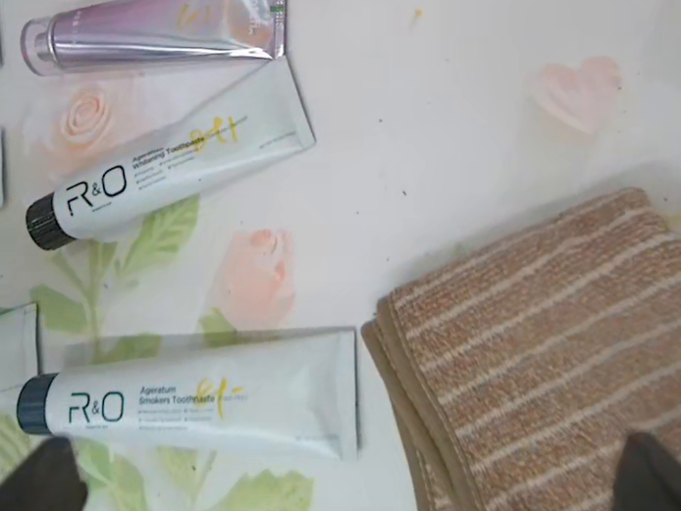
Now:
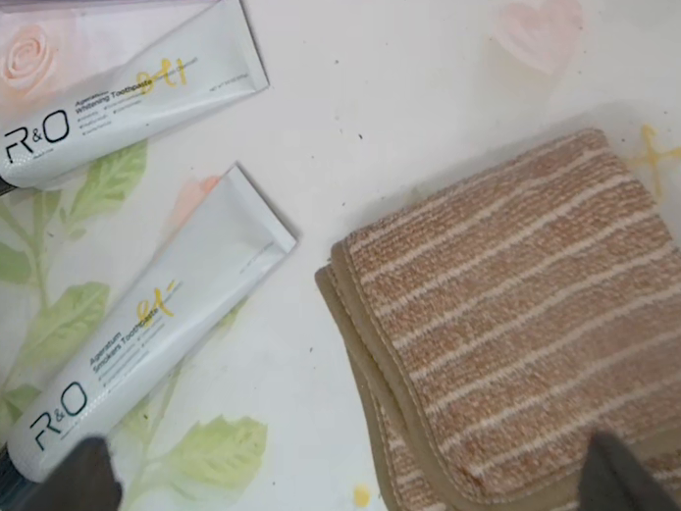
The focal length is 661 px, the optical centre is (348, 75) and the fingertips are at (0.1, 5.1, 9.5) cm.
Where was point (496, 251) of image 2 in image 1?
[539, 308]
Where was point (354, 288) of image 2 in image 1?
[400, 343]
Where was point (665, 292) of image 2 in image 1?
out of view
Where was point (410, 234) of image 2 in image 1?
[454, 290]
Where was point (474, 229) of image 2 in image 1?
[517, 286]
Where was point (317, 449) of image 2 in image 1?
[363, 507]
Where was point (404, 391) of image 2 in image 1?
[450, 448]
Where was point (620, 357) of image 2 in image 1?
[667, 418]
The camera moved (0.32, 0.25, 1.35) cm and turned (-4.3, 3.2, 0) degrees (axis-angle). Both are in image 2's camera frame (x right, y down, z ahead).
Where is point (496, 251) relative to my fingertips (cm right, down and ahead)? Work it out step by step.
In image 1: (539, 308)
Lens distortion: small
With the camera's turn undone = (539, 308) rotated by (4.3, -3.2, 0) degrees = (496, 251)
Disparity in x = 496 - 496 = 0 px, too small to triangulate
Depth ≈ 25.5 cm
Right of the camera ≈ 5.7 cm
Down from the camera ≈ 6.3 cm
From the fingertips = (right, down, depth) - fingertips = (5.7, 6.3, 25.5) - (0.1, 5.1, 9.5) = (5.6, 1.2, 16.0) cm
Between the fingers? no
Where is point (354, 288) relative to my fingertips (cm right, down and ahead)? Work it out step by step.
In image 1: (400, 343)
Lens distortion: small
With the camera's turn undone = (400, 343) rotated by (4.3, -3.2, 0) degrees = (362, 286)
Disparity in x = 362 - 354 = 8 px, too small to triangulate
Depth ≈ 26.7 cm
Right of the camera ≈ 0.3 cm
Down from the camera ≈ 8.0 cm
From the fingertips = (right, down, depth) - fingertips = (0.3, 8.0, 26.7) - (0.1, 5.1, 9.5) = (0.2, 2.9, 17.2) cm
Between the fingers? no
